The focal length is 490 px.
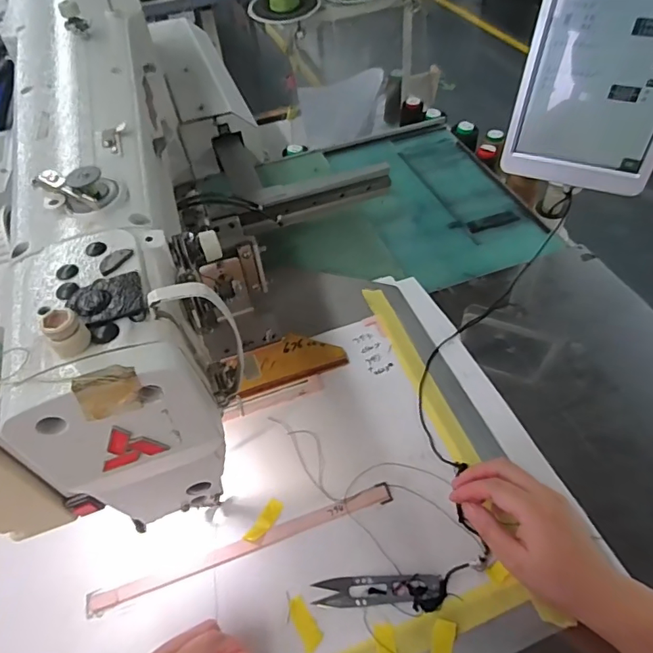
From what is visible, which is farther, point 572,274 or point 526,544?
point 572,274

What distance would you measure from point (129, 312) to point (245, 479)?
0.258 m

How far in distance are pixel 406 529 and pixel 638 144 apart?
0.437 meters

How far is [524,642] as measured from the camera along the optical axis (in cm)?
37.3

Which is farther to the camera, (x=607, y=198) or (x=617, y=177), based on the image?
(x=607, y=198)

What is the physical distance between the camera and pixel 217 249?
332mm

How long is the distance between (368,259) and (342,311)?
0.317ft

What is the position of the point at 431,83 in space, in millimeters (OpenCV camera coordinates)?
(251, -583, 1166)

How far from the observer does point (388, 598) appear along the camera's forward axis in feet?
1.307

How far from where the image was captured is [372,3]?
84.6 cm

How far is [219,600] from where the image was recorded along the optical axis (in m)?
0.394

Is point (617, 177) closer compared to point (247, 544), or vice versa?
point (247, 544)

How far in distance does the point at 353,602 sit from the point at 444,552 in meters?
0.086

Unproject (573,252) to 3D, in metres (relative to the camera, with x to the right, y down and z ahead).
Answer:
(0.320, -0.096, 0.630)

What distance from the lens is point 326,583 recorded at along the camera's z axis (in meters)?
0.411

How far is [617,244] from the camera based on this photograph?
1.988 metres

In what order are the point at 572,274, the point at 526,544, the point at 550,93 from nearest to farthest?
the point at 526,544
the point at 550,93
the point at 572,274

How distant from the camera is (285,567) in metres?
0.419

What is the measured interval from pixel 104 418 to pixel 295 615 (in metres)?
0.251

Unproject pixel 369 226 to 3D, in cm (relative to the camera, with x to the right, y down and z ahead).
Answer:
(6.1, -14.0, 68.3)

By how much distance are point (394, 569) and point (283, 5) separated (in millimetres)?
838

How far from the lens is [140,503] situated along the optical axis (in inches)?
13.77

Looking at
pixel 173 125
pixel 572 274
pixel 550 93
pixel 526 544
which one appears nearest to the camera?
pixel 526 544
